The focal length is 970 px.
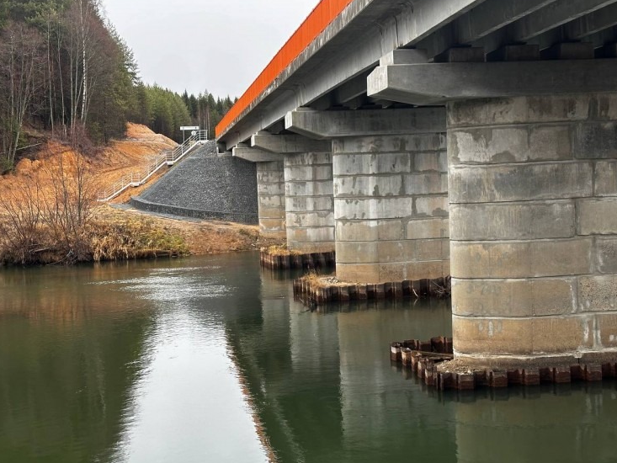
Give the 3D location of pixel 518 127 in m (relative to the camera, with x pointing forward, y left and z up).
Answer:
(16.36, -3.56, 1.76)

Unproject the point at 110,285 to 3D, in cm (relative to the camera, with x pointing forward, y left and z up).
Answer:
(3591, 736, -202)

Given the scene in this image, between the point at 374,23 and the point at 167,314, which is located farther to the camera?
the point at 167,314

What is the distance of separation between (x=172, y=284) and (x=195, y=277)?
100 inches

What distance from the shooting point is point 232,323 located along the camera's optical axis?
26.1 m

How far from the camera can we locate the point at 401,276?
28908 millimetres

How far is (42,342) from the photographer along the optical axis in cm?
2416

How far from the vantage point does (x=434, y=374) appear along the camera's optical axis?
55.8 ft

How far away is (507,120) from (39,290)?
23.9 meters

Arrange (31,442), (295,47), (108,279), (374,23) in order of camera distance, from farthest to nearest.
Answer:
(108,279)
(295,47)
(374,23)
(31,442)

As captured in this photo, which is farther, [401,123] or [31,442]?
[401,123]

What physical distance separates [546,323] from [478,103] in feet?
12.8

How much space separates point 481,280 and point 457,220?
112cm

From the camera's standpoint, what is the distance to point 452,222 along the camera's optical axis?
17.1 m

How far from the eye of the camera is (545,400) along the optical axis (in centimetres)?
1567

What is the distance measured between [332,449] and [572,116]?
698 cm

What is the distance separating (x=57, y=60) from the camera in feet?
255

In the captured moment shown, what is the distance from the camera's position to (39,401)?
1774cm

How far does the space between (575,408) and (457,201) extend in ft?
13.1

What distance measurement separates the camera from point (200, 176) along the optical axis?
64748mm

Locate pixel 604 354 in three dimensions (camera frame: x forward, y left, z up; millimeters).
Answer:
(16535, -5068, -2109)

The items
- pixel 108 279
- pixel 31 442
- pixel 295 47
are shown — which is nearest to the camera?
pixel 31 442

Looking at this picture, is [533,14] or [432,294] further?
[432,294]
